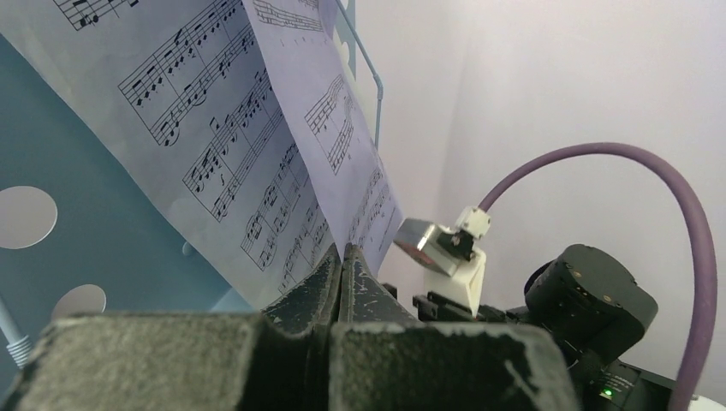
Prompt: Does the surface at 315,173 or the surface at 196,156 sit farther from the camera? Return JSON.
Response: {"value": "surface at 196,156"}

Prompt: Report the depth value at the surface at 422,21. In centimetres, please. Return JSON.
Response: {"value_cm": 56.5}

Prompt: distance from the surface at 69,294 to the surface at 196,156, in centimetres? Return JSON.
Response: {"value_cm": 6.9}

